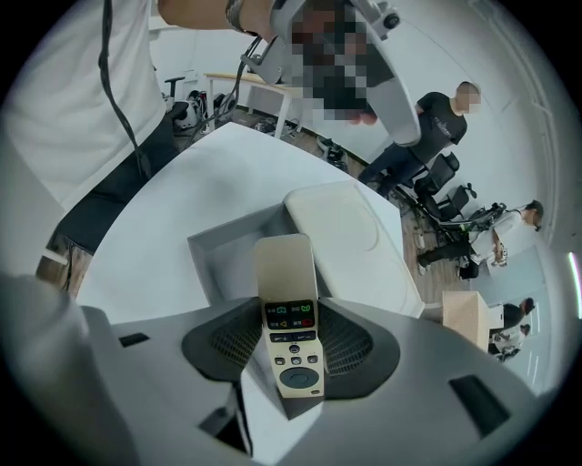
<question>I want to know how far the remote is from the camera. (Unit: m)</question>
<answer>0.089m</answer>
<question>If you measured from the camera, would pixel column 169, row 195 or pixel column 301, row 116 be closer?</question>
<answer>pixel column 169, row 195</answer>
